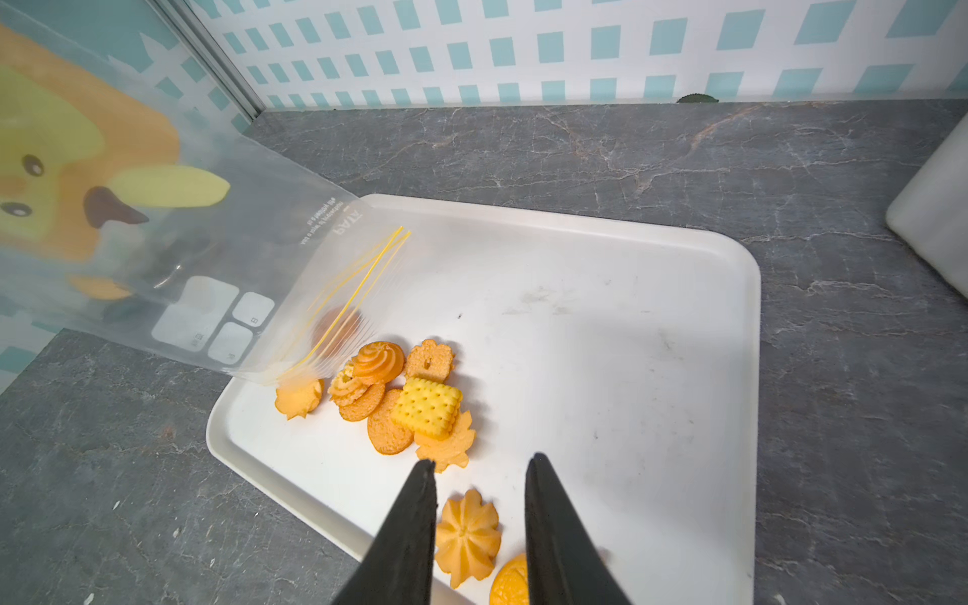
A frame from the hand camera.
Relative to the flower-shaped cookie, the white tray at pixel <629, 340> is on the right in the image.
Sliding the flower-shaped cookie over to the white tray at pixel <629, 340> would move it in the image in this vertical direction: up.
